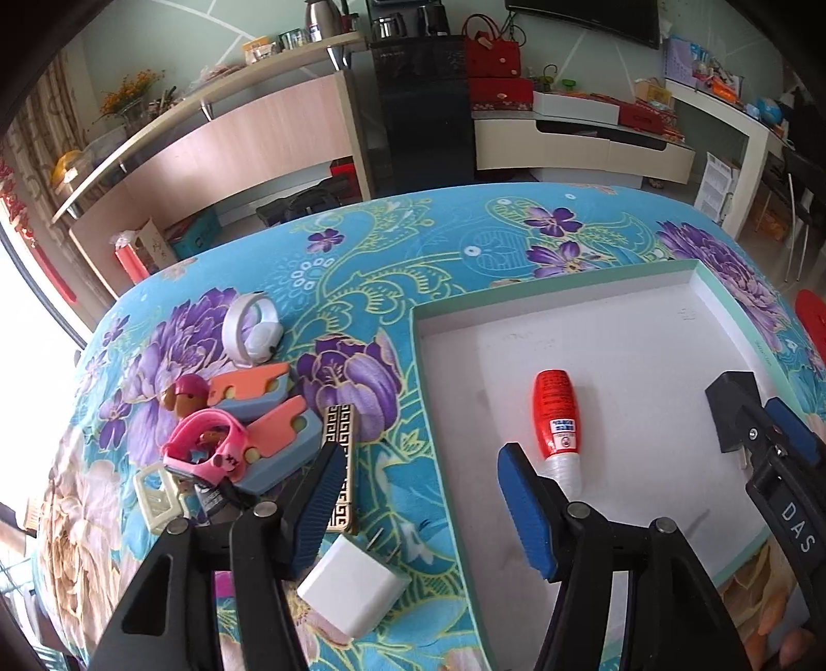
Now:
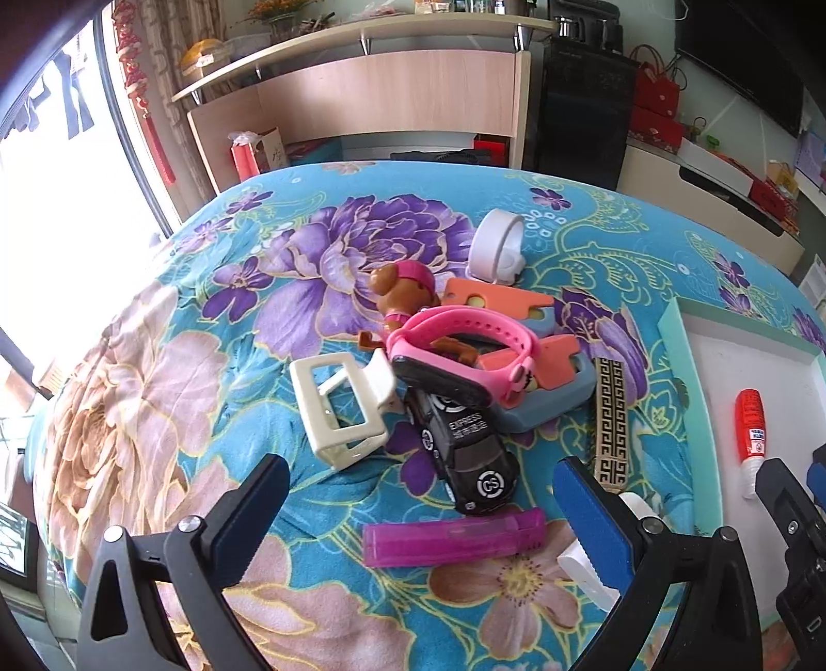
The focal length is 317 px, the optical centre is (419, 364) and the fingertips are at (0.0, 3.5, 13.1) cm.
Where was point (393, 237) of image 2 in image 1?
[198, 341]
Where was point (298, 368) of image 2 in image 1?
[136, 481]
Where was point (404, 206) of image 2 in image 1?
[207, 304]
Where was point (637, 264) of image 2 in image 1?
[407, 274]
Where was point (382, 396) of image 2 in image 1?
[176, 488]
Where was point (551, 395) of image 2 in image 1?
[270, 461]
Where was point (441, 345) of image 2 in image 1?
[207, 438]
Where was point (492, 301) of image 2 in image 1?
[239, 387]
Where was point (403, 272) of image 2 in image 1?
[177, 389]
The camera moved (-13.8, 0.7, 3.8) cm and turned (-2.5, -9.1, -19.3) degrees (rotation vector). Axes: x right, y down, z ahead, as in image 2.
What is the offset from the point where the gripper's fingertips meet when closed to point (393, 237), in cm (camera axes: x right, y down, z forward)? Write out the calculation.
Same point in image 1: (198, 341)
Lens distortion: too large to triangulate
Depth by eye ≈ 25.8 cm
Right of the camera ≈ -2.2 cm
Down from the camera ≈ -10.9 cm
From the fingertips = (right, down, depth) - fingertips = (-2.2, -10.9, 25.8) - (0.0, 3.5, 13.1) = (-2.2, -14.4, 12.7) cm
Between the fingers? no
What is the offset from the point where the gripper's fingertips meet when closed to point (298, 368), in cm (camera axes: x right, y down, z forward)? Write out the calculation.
Same point in image 1: (136, 481)
Lens distortion: too large to triangulate
Depth by eye ≈ 14.8 cm
Right of the camera ≈ -5.9 cm
Down from the camera ≈ 0.2 cm
From the fingertips = (right, down, depth) - fingertips = (-5.9, 0.2, 14.8) - (0.0, 3.5, 13.1) = (-5.9, -3.3, 1.7) cm
Between the fingers? no
